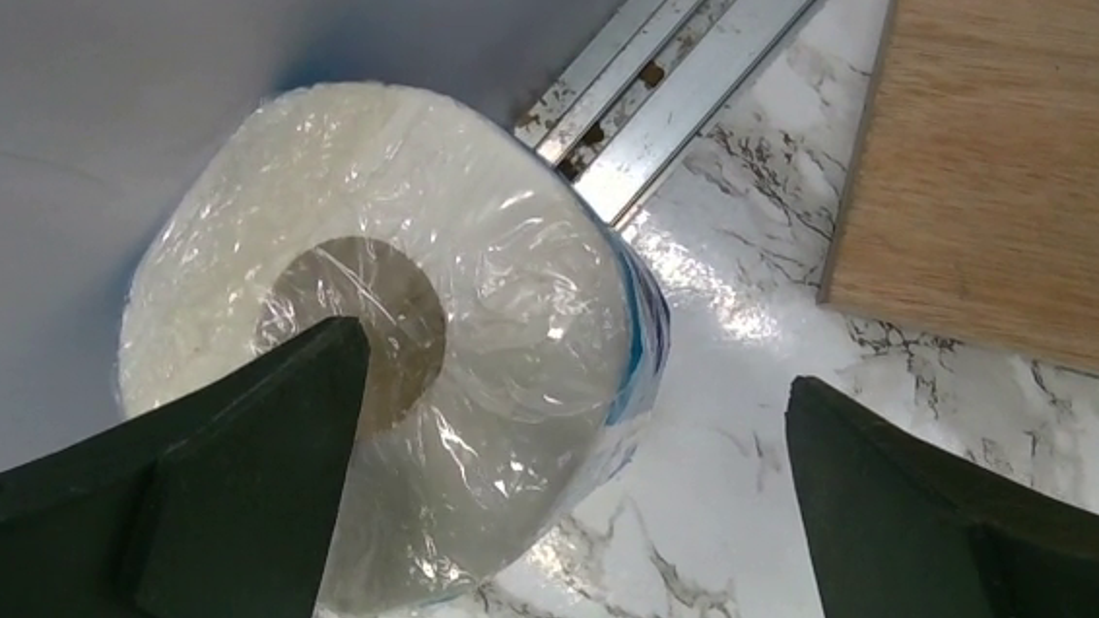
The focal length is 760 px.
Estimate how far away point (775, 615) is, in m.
0.248
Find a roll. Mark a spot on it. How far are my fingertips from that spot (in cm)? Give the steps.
Where the fingertips would meet: pixel (578, 397), depth: about 14.9 cm
Roll: pixel (375, 203), depth: about 14.9 cm
Ahead = object depth - fingertip depth = 14.9 - 14.9 = 0.0 cm
Right of the fingertips: about -4.0 cm
Down from the fingertips: about -3.8 cm
Straight-line distance = sqrt(ahead^2 + right^2 + down^2) = sqrt(0.0^2 + (-4.0)^2 + (-3.8)^2) = 5.5 cm
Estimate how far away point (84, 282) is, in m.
0.153
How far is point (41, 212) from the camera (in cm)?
13.2
